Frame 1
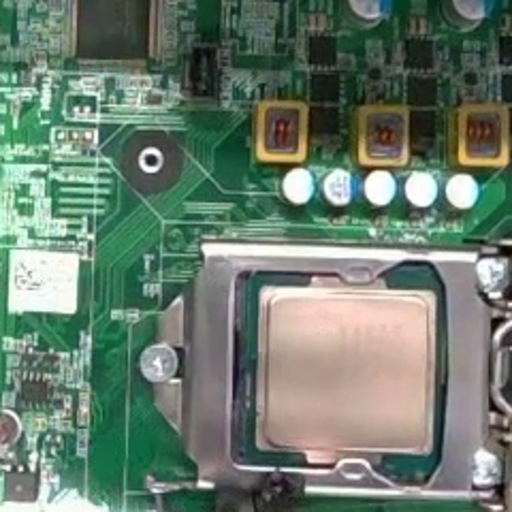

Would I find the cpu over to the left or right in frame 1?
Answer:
right
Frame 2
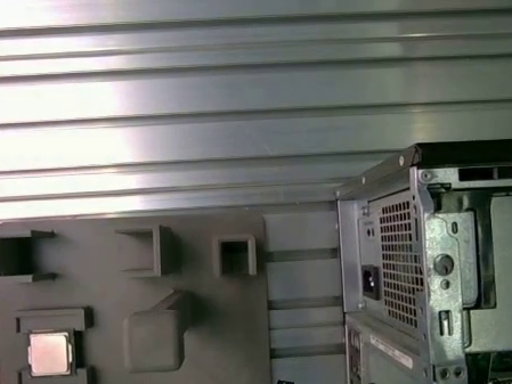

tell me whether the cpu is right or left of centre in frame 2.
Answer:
left
